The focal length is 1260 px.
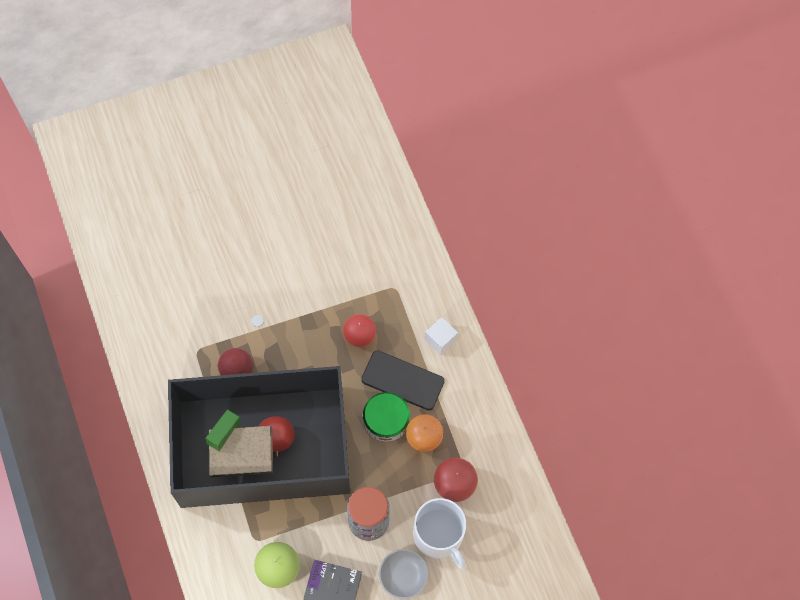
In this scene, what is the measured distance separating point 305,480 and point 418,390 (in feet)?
0.97

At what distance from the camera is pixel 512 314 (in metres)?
3.11

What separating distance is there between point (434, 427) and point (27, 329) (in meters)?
1.02

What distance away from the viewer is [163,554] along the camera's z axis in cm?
288.3

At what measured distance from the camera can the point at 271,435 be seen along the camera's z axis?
2.19 meters

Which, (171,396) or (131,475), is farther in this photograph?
(131,475)

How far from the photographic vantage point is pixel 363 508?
82.65 inches

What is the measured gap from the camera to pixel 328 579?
2.15m

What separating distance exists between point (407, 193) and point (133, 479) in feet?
3.35

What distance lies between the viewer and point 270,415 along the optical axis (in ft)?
7.49

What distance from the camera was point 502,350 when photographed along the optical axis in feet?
10.10

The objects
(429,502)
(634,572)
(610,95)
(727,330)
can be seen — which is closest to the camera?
(429,502)

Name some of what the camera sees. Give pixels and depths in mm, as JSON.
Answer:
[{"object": "ball", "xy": [235, 362], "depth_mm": 2255}, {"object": "bowl", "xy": [403, 574], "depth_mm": 2181}]

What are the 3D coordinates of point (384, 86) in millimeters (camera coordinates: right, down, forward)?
(-41, -568, 3345)

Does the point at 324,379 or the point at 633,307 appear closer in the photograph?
the point at 324,379

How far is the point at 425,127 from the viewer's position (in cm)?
330.2

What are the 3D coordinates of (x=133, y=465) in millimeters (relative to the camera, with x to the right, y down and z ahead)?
(-627, 389, 2958)

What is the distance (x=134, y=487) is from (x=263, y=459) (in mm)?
877
